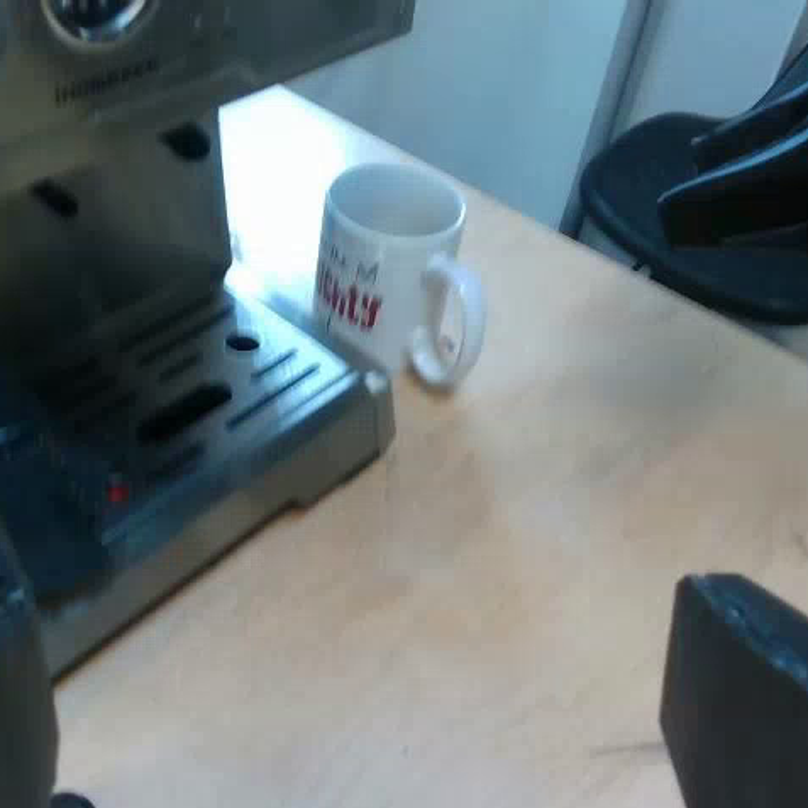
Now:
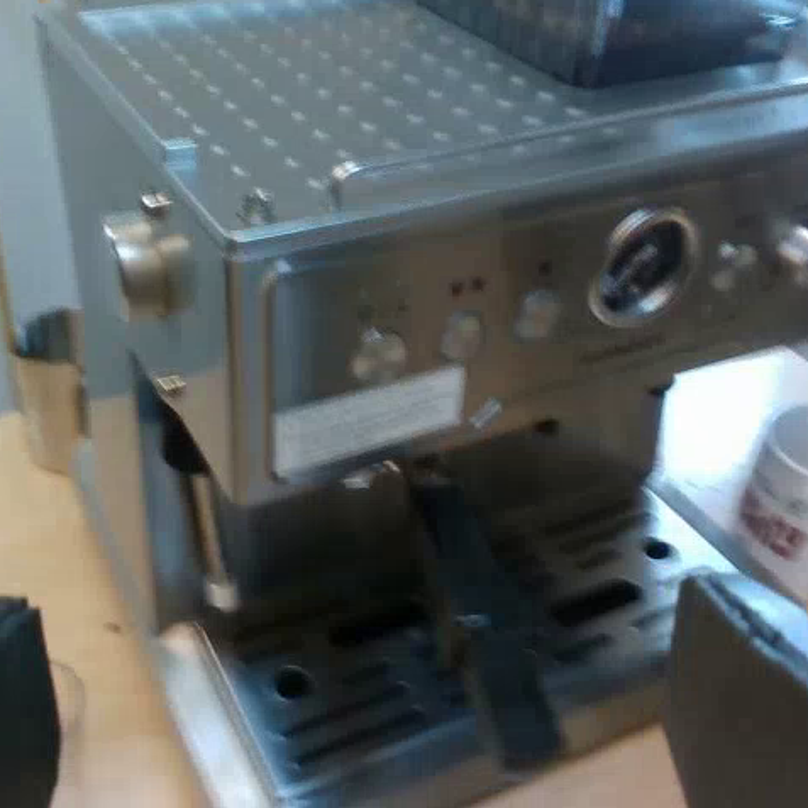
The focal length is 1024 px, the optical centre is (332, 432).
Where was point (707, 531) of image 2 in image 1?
[289, 313]
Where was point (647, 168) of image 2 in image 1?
out of view
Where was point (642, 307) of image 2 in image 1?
[115, 20]
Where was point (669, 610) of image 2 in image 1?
[262, 404]
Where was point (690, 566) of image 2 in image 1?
[279, 353]
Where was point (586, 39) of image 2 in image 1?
out of view
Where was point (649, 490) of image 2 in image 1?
[230, 281]
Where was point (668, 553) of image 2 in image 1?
[255, 344]
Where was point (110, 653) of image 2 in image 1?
out of view
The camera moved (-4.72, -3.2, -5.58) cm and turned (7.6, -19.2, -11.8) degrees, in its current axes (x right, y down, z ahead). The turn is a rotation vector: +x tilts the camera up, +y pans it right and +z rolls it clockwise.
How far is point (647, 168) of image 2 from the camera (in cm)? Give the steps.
Same point in image 1: out of view, so can't triangulate
Estimated depth: about 32.4 cm
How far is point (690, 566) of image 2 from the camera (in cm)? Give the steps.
Same point in image 1: (279, 353)
Lens distortion: small
With the camera's turn undone = (279, 353) rotated by (-7.6, 19.2, 11.8) degrees = (632, 516)
Shift in x = 632 - 690 = -58 px
Pixels from centre = 632 - 332 = 300 px
Depth = (focal length * move right - pixels from centre * move ahead) / shift = (1024 * (-4.72) - 300 * (-5.58)) / (-58) = (-4833.28 - (-1674)) / (-58) = -3159.28 / (-58) = 54.5 cm
